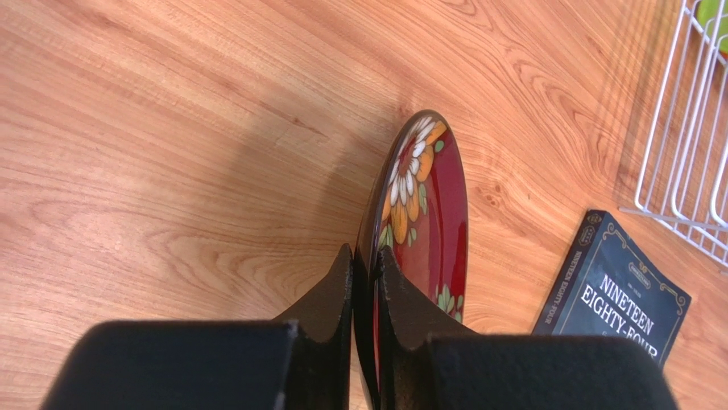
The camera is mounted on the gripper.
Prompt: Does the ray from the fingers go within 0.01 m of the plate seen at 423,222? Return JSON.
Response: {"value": false}

